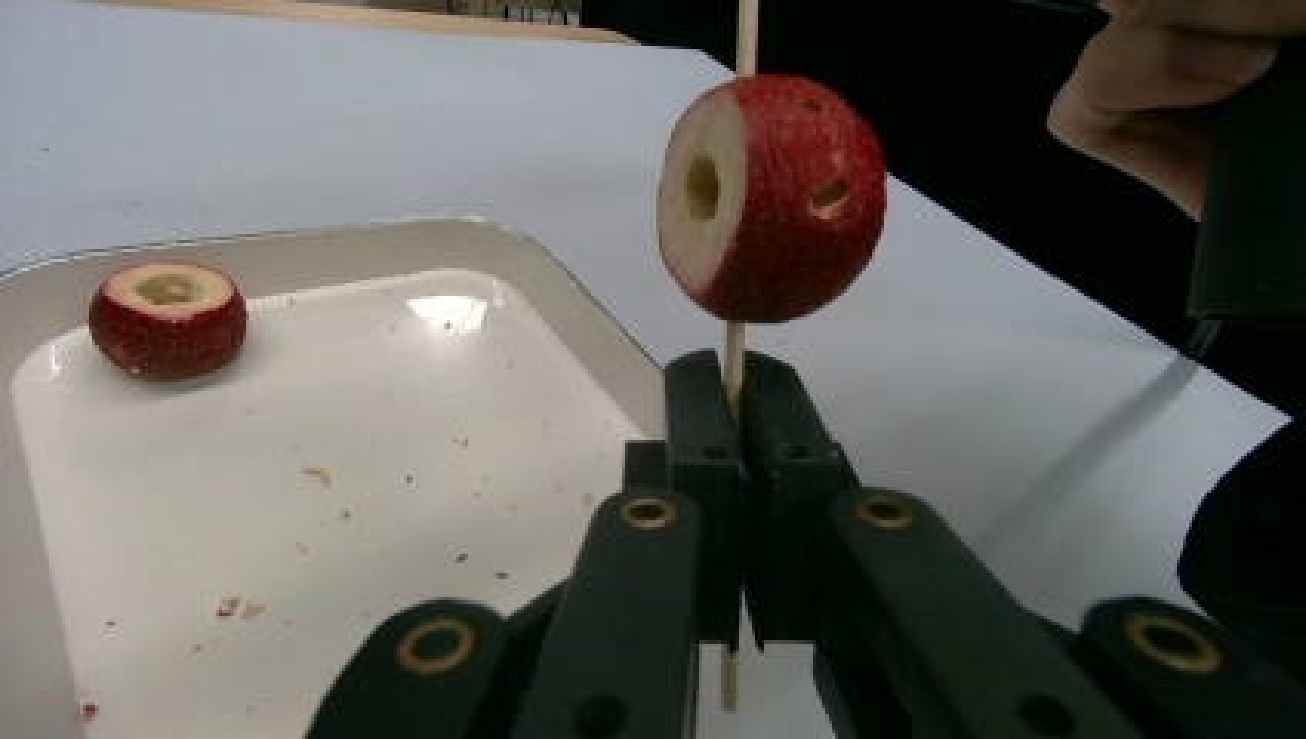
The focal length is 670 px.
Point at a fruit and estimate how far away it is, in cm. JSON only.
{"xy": [774, 167], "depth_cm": 6.9}
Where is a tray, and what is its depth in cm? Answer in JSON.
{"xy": [315, 488], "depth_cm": 15.5}
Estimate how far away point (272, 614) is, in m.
0.13
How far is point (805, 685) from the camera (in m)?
0.16
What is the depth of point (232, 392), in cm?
16.8
